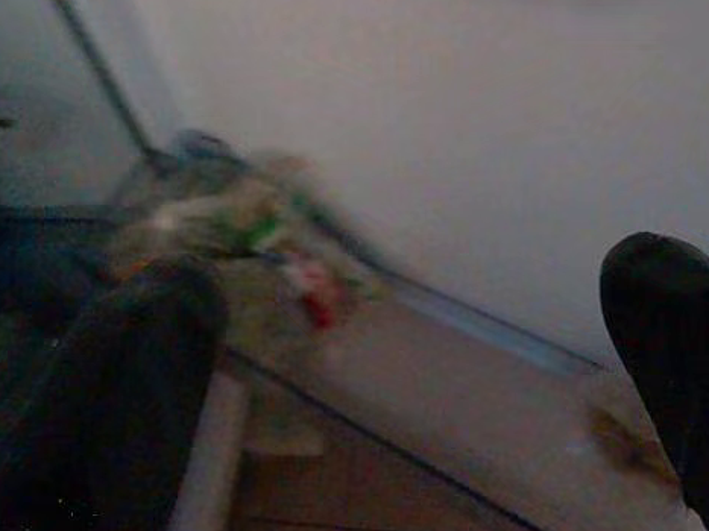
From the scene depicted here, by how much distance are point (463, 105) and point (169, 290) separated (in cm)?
36.9

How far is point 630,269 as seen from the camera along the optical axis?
0.094m

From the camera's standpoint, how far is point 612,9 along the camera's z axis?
301mm

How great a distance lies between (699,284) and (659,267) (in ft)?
0.035

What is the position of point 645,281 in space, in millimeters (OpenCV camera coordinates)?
(43, 2, 89)

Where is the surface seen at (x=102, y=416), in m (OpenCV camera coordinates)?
(-0.027, 0.016, 0.068)

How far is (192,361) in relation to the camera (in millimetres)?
92

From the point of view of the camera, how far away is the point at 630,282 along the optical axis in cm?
9.3

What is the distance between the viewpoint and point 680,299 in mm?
78

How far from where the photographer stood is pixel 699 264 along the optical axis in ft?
0.276

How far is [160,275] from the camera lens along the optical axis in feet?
0.290

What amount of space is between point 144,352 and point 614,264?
0.072 meters

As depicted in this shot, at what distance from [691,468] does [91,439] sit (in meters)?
0.072

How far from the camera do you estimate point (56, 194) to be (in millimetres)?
900

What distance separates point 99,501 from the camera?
6.8 cm

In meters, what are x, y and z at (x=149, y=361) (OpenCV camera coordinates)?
(-0.026, 0.012, 0.079)
